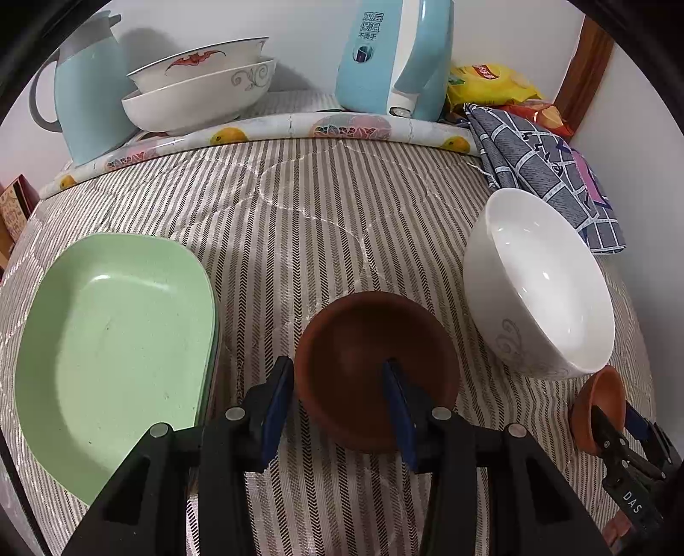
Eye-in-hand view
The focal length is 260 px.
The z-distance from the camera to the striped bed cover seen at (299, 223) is eighteen centimetres.
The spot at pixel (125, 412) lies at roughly nine centimetres from the camera.
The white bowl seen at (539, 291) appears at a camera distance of fifteen centimetres.
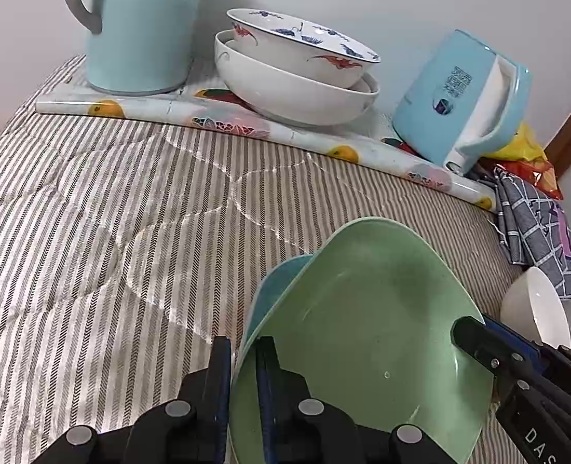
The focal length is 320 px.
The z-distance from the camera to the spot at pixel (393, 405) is fourteen centimetres.
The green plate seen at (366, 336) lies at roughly fifteen centimetres from the camera.
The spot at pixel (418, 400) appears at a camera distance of fourteen centimetres.
